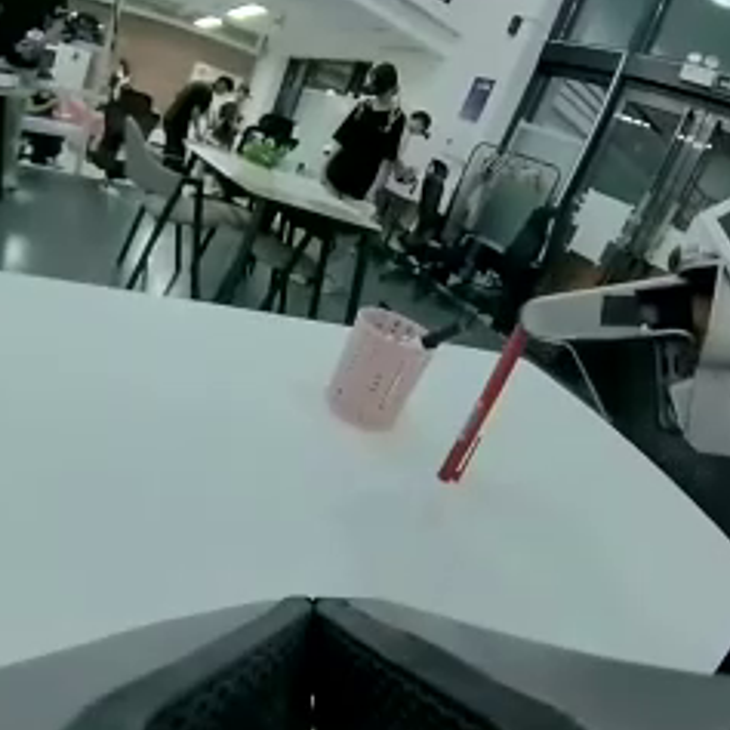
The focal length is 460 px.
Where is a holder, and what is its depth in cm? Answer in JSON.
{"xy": [377, 371], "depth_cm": 44.8}
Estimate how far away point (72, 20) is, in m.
3.17
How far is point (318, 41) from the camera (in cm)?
485.2
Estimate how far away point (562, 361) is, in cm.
347.6
